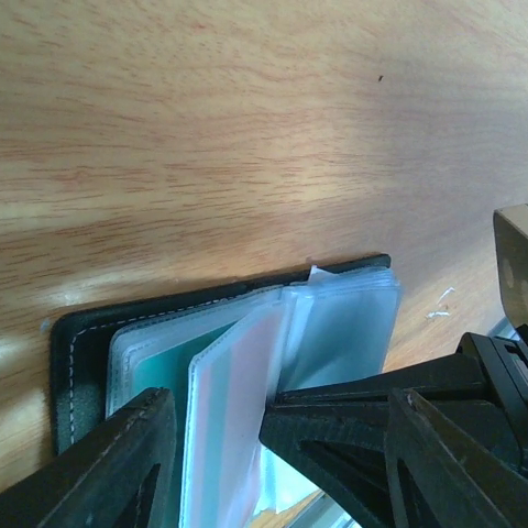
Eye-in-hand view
1. Which way must the holder at <77, 351> move to reach the raised pink-card sleeve at <231, 407>, left or right?
Right.
2. Name the horizontal direction in the image that the teal card at <165, 367> should be moved to align with the gripper.
Right.
3. Would the gripper's fingertips be past the raised pink-card sleeve at <231, 407> after a 2 inches push forward? (Y/N)
Y.
